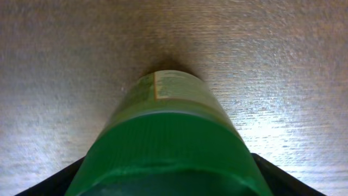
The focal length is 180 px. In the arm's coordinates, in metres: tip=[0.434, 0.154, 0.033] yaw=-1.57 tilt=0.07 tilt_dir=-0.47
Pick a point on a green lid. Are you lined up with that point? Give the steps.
Green lid: pixel (173, 147)
Going straight down, the gripper lands at: (170, 125)
Error right in the picture ~ 0.000 m
Error up in the picture ~ 0.032 m (measured parallel to the ground, though from here the point appears below the landing spot)
Picture right, in the arm's axes = (cos(yaw), sin(yaw)) = (cos(-1.57), sin(-1.57)) = (0.001, -1.000)
Picture up, in the arm's axes = (-sin(yaw), cos(yaw)) = (1.000, 0.001)
Move = error right * picture right + error up * picture up = 0.000 * (0.001, -1.000) + 0.032 * (1.000, 0.001) = (0.032, 0.000) m
New position = tip + move = (0.434, 0.154) + (0.032, 0.000) = (0.466, 0.154) m
Distance to move = sqrt(0.032**2 + 0.000**2) = 0.032 m
Lined up (within 0.02 m)? 0.032 >= 0.02, so no
